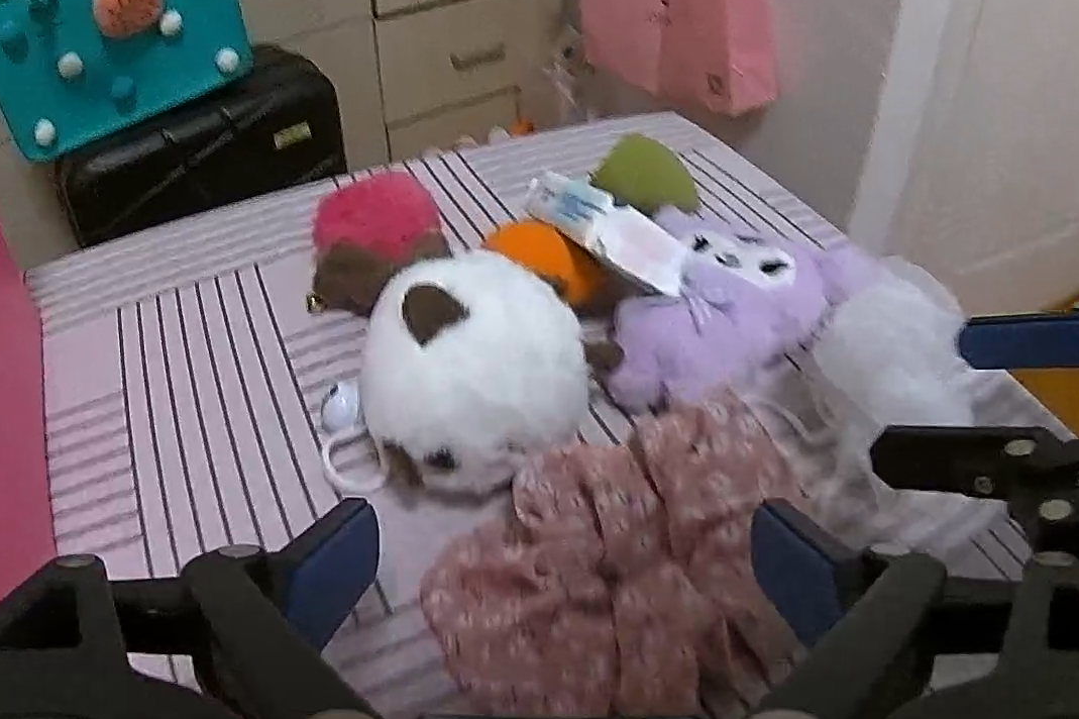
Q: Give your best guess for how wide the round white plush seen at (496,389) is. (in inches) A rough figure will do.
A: 3 in
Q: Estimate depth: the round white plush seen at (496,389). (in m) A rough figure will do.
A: 0.21 m
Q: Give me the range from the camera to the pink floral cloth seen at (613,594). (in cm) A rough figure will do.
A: 19 cm
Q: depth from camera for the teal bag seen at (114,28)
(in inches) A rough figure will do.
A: 24 in
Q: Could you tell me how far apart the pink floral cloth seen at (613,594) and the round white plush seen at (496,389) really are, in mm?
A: 64 mm
